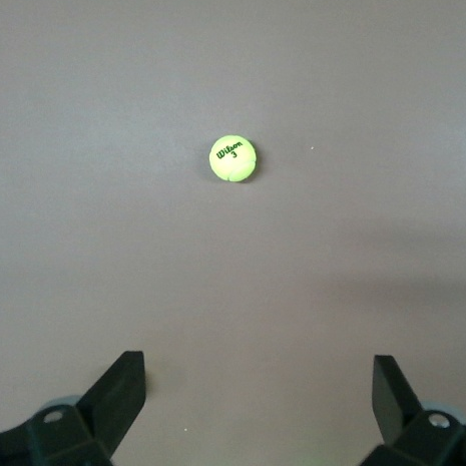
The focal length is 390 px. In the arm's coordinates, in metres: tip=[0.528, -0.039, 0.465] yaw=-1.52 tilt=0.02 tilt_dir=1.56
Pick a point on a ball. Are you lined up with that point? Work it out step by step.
Ball: pixel (231, 159)
Going straight down, the gripper lands at: (285, 242)
Gap right in the image ≈ -0.073 m
Gap up in the image ≈ 0.130 m
Image right, in the arm's axes = (cos(yaw), sin(yaw)) = (cos(-1.52), sin(-1.52)) = (0.051, -0.999)
Image up, in the arm's axes = (-sin(yaw), cos(yaw)) = (0.999, 0.051)
Move = gap right × image right + gap up × image up = -0.073 × (0.051, -0.999) + 0.130 × (0.999, 0.051) = (0.126, 0.080) m
New position = tip + move = (0.528, -0.039) + (0.126, 0.080) = (0.654, 0.041) m
Distance to move = √(0.126² + 0.080²) = 0.149 m
Lined up (within 0.02 m)? 0.149 ≥ 0.02, so no
